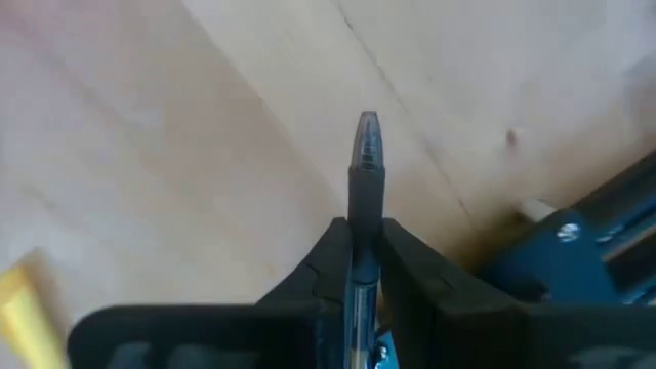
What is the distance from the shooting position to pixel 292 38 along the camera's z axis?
0.413 feet

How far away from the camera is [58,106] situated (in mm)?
120

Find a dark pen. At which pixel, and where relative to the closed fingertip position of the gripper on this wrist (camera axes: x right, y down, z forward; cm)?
[366, 154], offset (0.1, -2.8, -1.5)

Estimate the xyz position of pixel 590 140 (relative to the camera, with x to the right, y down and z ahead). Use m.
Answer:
(0.132, -0.023, 0.164)

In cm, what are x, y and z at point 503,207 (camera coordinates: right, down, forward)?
(9.1, 1.1, 16.9)

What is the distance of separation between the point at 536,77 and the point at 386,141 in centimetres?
7.4

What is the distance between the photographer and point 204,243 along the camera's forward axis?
5.86 inches

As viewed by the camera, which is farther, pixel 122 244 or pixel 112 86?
pixel 122 244

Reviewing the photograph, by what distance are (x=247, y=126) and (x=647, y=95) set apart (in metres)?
0.191

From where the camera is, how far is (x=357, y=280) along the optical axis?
97 millimetres

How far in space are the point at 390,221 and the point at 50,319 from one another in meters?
0.160

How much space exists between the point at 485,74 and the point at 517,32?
0.068 ft

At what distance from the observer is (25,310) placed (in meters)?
0.140

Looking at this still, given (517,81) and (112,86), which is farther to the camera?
(517,81)

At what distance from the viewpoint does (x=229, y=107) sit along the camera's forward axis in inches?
5.15

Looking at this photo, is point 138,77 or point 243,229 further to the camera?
point 243,229

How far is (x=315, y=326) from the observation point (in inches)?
1.31

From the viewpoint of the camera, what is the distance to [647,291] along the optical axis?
0.179m
